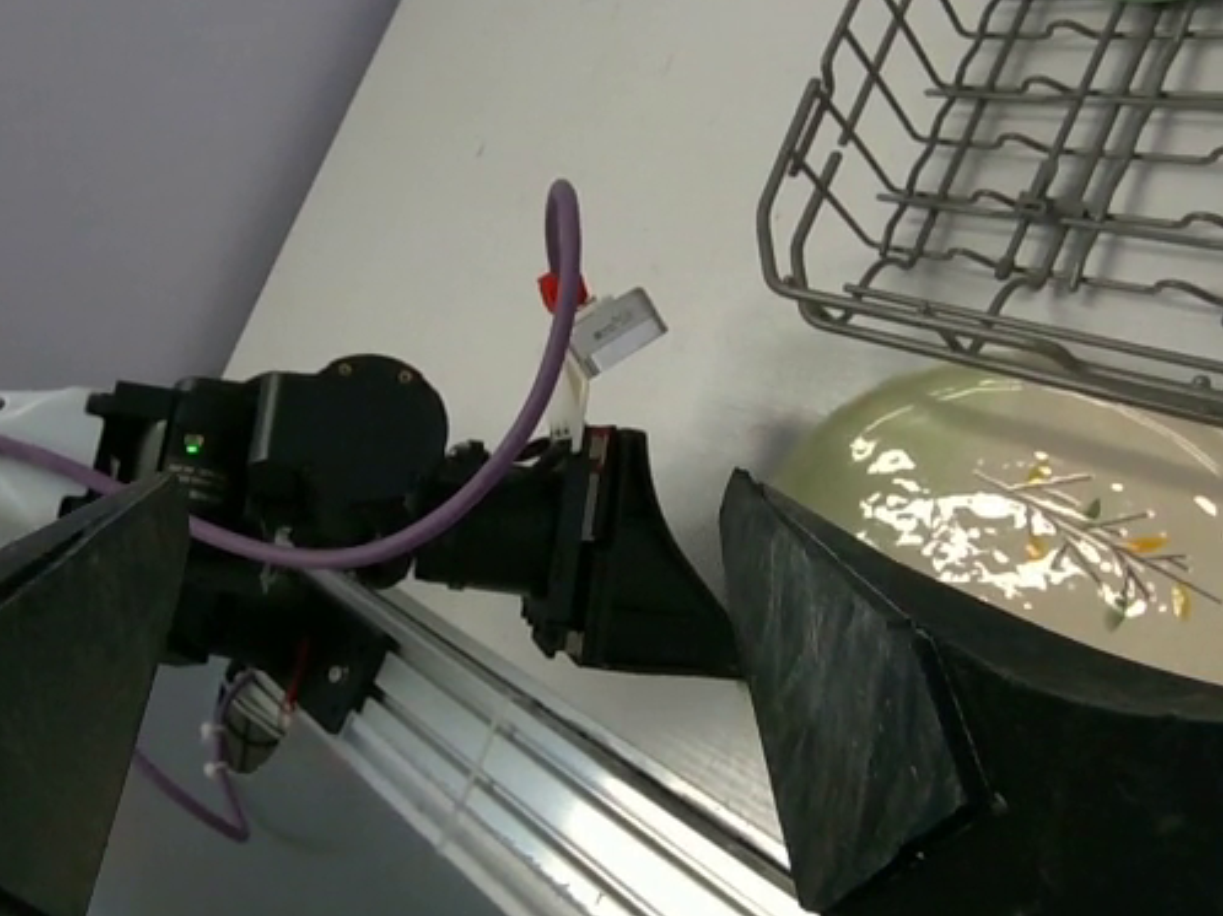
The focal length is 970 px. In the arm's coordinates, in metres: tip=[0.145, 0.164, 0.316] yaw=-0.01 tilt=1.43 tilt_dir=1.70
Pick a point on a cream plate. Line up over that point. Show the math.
Cream plate: at (1094, 519)
Going straight down, the gripper lands at: (1051, 733)
Error right in the image ≈ 0.032 m
Error up in the image ≈ 0.075 m
Image right, in the arm's axes = (cos(yaw), sin(yaw)) = (cos(-0.01), sin(-0.01)) = (1.000, -0.010)
Image up, in the arm's axes = (-sin(yaw), cos(yaw)) = (0.010, 1.000)
Move = error right * image right + error up * image up = 0.032 * (1.000, -0.010) + 0.075 * (0.010, 1.000) = (0.033, 0.075) m
New position = tip + move = (0.145, 0.164) + (0.033, 0.075) = (0.178, 0.239) m
Distance to move = sqrt(0.033^2 + 0.075^2) = 0.082 m
Lined up already (within 0.02 m)? 0.082 >= 0.02, so no
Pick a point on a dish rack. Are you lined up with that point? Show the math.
Dish rack: at (1008, 190)
Going straight down, the gripper lands at: (1051, 733)
Error right in the image ≈ 0.040 m (measured in the arm's xy plane; from this camera angle, the point appears left of the landing spot)
Error up in the image ≈ 0.229 m
Image right, in the arm's axes = (cos(yaw), sin(yaw)) = (cos(-0.01), sin(-0.01)) = (1.000, -0.010)
Image up, in the arm's axes = (-sin(yaw), cos(yaw)) = (0.010, 1.000)
Move = error right * image right + error up * image up = 0.040 * (1.000, -0.010) + 0.229 * (0.010, 1.000) = (0.042, 0.229) m
New position = tip + move = (0.145, 0.164) + (0.042, 0.229) = (0.187, 0.393) m
Distance to move = sqrt(0.042^2 + 0.229^2) = 0.233 m
Lined up (within 0.02 m)? 0.233 >= 0.02, so no
